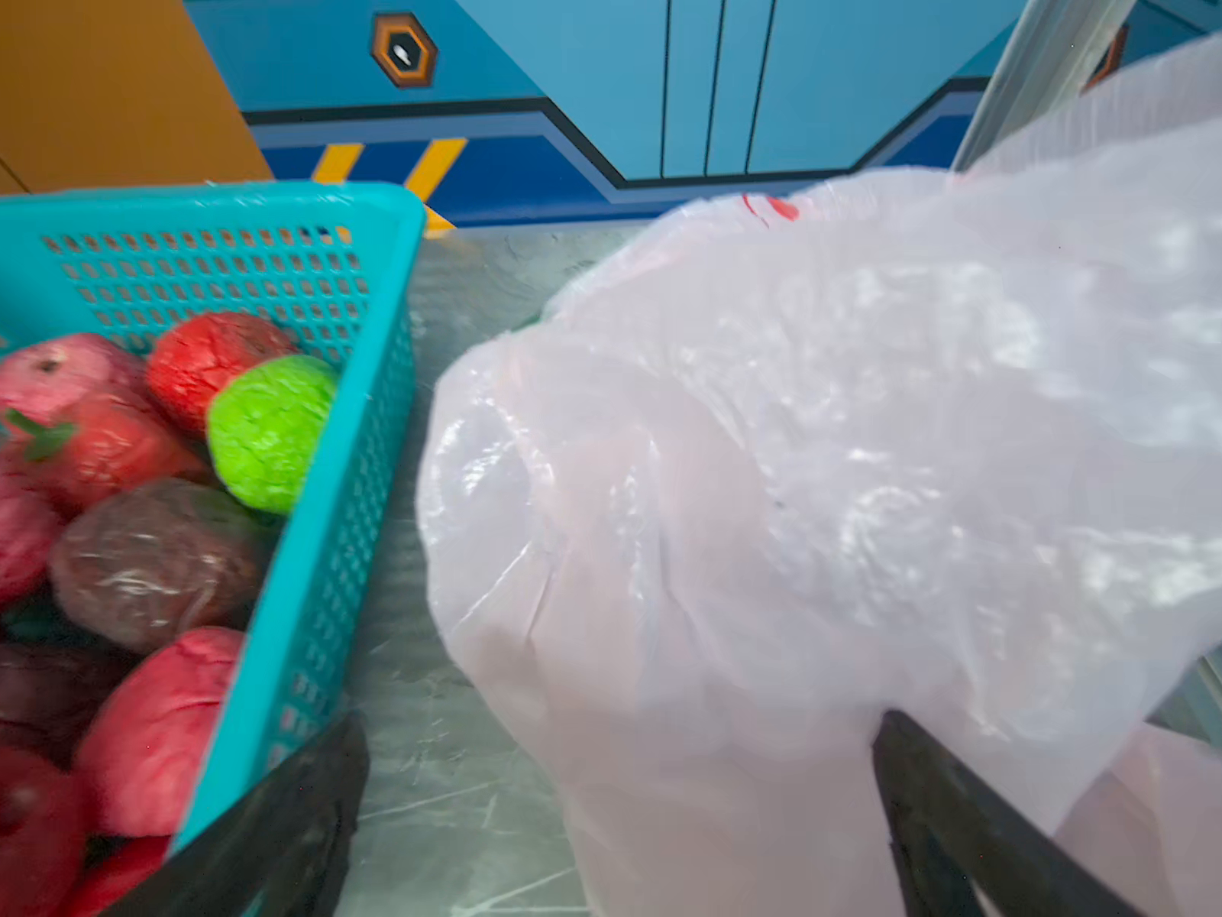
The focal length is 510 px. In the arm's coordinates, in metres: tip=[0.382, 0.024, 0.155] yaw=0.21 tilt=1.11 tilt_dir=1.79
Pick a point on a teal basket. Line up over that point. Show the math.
Teal basket: at (139, 207)
Spot straight below the gripper: (631, 809)
Error right in the picture ≈ -0.263 m
Error up in the picture ≈ 0.244 m
Picture right, in the arm's axes = (cos(yaw), sin(yaw)) = (cos(0.21), sin(0.21)) = (0.978, 0.208)
Picture up, in the arm's axes = (-sin(yaw), cos(yaw)) = (-0.208, 0.978)
Move = error right * picture right + error up * picture up = -0.263 * (0.978, 0.208) + 0.244 * (-0.208, 0.978) = (-0.308, 0.184) m
Target = tip + move = (0.382, 0.024) + (-0.308, 0.184) = (0.074, 0.208) m
Distance to move = sqrt((-0.308)^2 + 0.184^2) = 0.359 m
Lined up before moving (within 0.02 m)? 0.359 >= 0.02, so no
